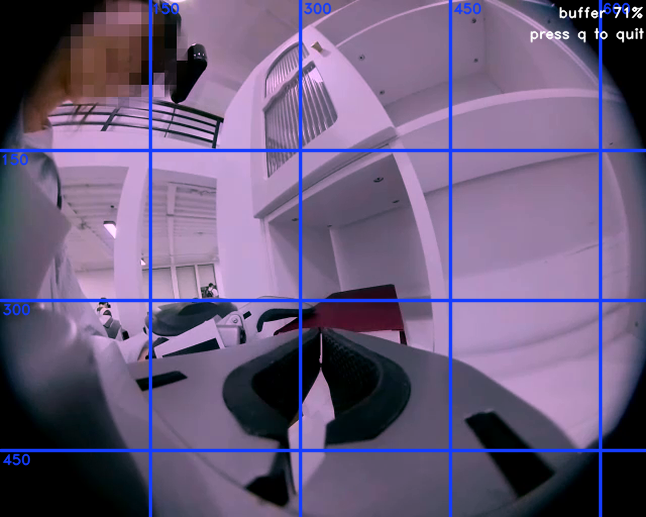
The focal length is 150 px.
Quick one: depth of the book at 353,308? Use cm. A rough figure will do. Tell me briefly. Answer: 22 centimeters or so.
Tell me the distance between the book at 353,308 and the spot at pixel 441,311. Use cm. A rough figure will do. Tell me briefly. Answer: Just about 12 centimeters.
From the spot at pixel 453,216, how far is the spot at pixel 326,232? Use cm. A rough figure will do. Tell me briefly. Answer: Straight line: 34 centimeters.
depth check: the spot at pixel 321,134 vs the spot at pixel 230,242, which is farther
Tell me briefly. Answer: The spot at pixel 230,242, it's more distant.
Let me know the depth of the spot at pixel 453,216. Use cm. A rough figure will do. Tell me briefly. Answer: It's roughly 28 centimeters from the lens.
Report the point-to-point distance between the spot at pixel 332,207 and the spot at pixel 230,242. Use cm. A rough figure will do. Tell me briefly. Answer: roughly 114 centimeters
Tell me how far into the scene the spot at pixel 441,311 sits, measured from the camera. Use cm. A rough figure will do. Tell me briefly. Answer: The depth is 13 centimeters.
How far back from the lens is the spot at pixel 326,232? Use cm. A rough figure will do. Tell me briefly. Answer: About 46 centimeters.
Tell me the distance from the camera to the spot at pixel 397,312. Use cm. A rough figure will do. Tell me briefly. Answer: Around 16 centimeters.
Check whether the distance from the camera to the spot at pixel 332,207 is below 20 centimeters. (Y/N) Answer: N
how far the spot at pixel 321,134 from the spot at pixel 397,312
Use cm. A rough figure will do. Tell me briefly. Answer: Roughly 26 centimeters in a straight line.
